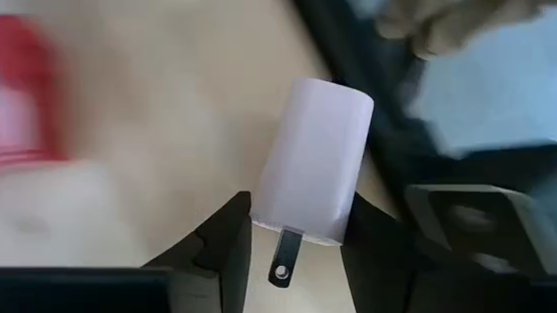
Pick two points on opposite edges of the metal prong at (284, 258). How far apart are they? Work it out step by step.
Actual size ≈ 1.5 cm
Edges: (277, 286), (292, 231)
Apparent size = √((292 − 277)² + (286 − 231)²) = 57 px
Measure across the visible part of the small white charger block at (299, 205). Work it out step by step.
Actual size ≈ 5.8 cm
Edges: (280, 287), (330, 82)
Apparent size = √((330 − 280)² + (287 − 82)²) = 211 px
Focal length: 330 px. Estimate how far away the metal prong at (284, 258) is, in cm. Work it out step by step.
Distance from the camera = focal length × actual size ÷ apparent size = 330 × 1.5 ÷ 57 = 8.7 cm
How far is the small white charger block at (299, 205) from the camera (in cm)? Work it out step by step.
Distance from the camera = focal length × actual size ÷ apparent size = 330 × 5.8 ÷ 211 = 9.1 cm
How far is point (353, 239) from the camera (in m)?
0.09
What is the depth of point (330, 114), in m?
0.09
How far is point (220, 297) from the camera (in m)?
0.06
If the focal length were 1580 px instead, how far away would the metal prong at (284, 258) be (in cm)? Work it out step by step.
Distance from the camera = focal length × actual size ÷ apparent size = 1580 × 1.5 ÷ 57 = 41.6 cm
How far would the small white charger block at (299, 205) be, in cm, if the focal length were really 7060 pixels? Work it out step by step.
Distance from the camera = focal length × actual size ÷ apparent size = 7060 × 5.8 ÷ 211 = 194.1 cm
